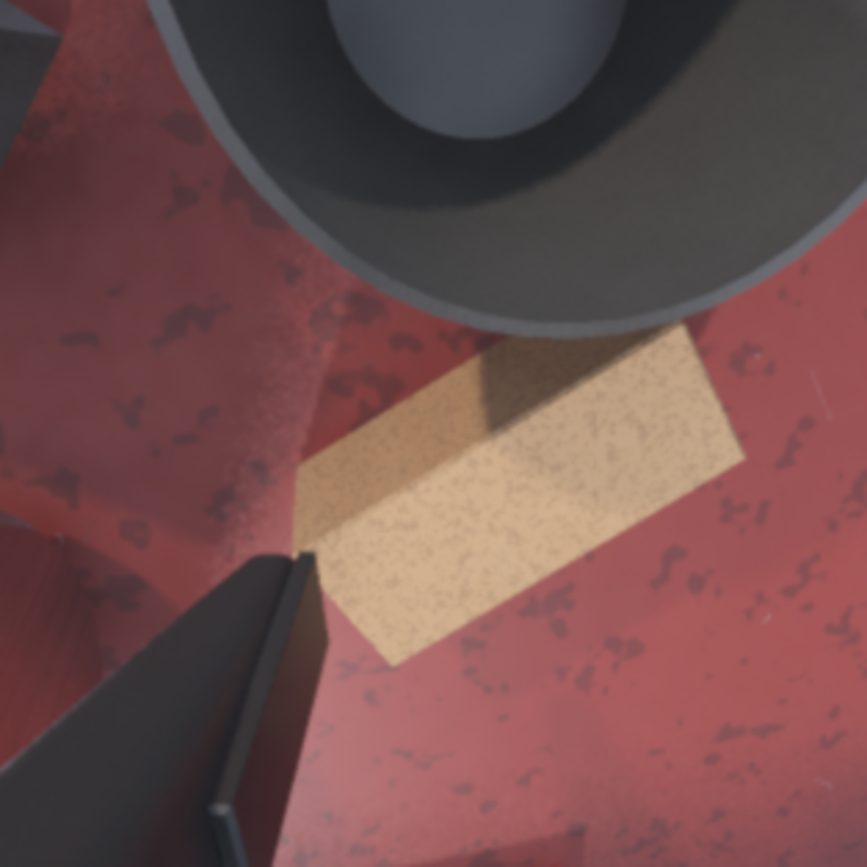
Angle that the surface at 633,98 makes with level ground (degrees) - 72°
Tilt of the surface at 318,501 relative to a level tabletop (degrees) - 90°
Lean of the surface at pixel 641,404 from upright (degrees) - 90°
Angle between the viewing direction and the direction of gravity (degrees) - 29°
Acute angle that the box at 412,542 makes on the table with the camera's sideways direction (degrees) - 31°
